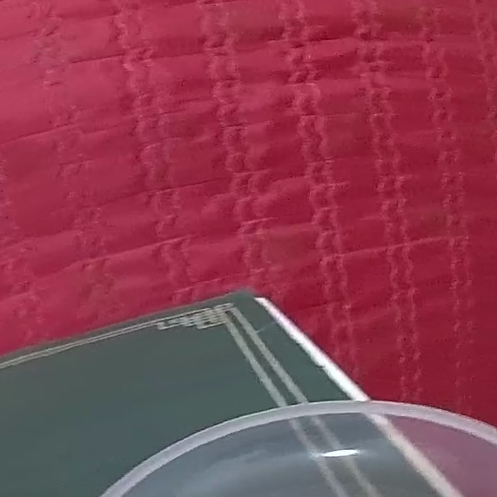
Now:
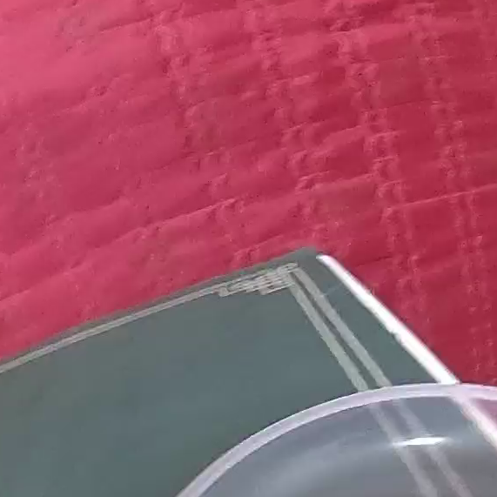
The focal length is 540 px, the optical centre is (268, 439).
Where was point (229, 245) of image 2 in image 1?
[171, 282]
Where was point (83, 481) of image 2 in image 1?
[14, 487]
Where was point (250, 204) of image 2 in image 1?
[194, 245]
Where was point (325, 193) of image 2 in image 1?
[267, 238]
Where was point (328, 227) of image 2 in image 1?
[267, 271]
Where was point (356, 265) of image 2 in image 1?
[292, 309]
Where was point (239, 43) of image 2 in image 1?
[201, 87]
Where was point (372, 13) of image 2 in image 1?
[328, 68]
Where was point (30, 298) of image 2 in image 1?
out of view
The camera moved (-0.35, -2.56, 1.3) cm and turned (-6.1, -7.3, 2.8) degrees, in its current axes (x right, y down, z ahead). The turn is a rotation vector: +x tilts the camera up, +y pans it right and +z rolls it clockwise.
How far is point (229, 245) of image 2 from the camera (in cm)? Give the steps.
Same point in image 1: (171, 282)
Lens distortion: too large to triangulate
Estimated depth ≈ 62.0 cm
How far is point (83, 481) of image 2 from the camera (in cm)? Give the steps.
Same point in image 1: (14, 487)
Lens distortion: too large to triangulate
Estimated depth ≈ 34.4 cm
